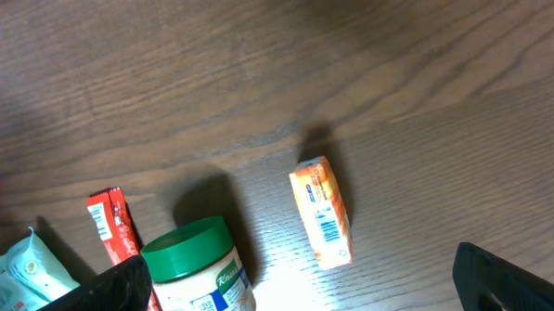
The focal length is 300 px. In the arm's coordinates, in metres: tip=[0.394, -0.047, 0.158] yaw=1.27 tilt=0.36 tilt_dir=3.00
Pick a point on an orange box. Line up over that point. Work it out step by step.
Orange box: pixel (318, 199)
Where the gripper would land: (304, 204)
Gap right in the image ≈ 0.009 m
Gap up in the image ≈ 0.004 m
Image right, in the arm's axes = (cos(yaw), sin(yaw)) = (cos(1.27), sin(1.27)) = (0.296, 0.955)
Image up, in the arm's axes = (-sin(yaw), cos(yaw)) = (-0.955, 0.296)
Move = gap right × image right + gap up × image up = 0.009 × (0.296, 0.955) + 0.004 × (-0.955, 0.296) = (-0.001, 0.010) m
Target = tip + move = (0.394, -0.047) + (-0.001, 0.010) = (0.393, -0.037) m
Distance to move = √((-0.001)² + 0.010²) = 0.010 m
Lined up already (within 0.02 m)? 0.010 < 0.02, so yes
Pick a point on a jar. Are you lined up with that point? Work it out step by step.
Jar: pixel (200, 283)
Where the gripper would land: (304, 204)
Gap right in the image ≈ -0.072 m
Gap up in the image ≈ -0.056 m
Image right, in the arm's axes = (cos(yaw), sin(yaw)) = (cos(1.27), sin(1.27)) = (0.296, 0.955)
Image up, in the arm's axes = (-sin(yaw), cos(yaw)) = (-0.955, 0.296)
Move = gap right × image right + gap up × image up = -0.072 × (0.296, 0.955) + (-0.056) × (-0.955, 0.296) = (0.032, -0.085) m
Target = tip + move = (0.394, -0.047) + (0.032, -0.085) = (0.426, -0.132) m
Distance to move = √(0.032² + (-0.085)²) = 0.091 m
Lined up (within 0.02 m)? 0.091 ≥ 0.02, so no
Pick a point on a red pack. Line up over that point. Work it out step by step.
Red pack: pixel (106, 202)
Where the gripper would land: (304, 204)
Gap right in the image ≈ -0.180 m
Gap up in the image ≈ -0.012 m
Image right, in the arm's axes = (cos(yaw), sin(yaw)) = (cos(1.27), sin(1.27)) = (0.296, 0.955)
Image up, in the arm's axes = (-sin(yaw), cos(yaw)) = (-0.955, 0.296)
Move = gap right × image right + gap up × image up = -0.180 × (0.296, 0.955) + (-0.012) × (-0.955, 0.296) = (-0.042, -0.175) m
Target = tip + move = (0.394, -0.047) + (-0.042, -0.175) = (0.352, -0.222) m
Distance to move = √((-0.042)² + (-0.175)²) = 0.180 m
Lined up already (within 0.02 m)? 0.180 ≥ 0.02, so no
